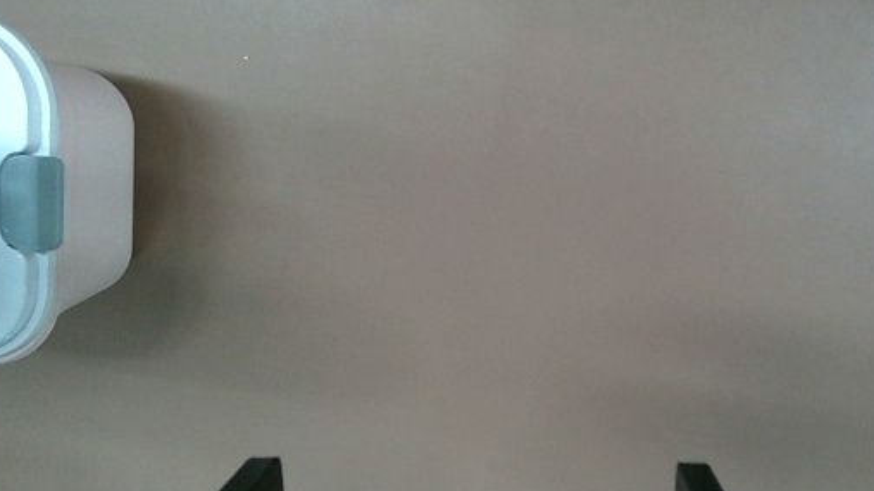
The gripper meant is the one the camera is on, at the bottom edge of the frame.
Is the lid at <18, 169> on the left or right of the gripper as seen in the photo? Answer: Left.
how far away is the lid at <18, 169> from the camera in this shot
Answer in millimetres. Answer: ~434 mm.
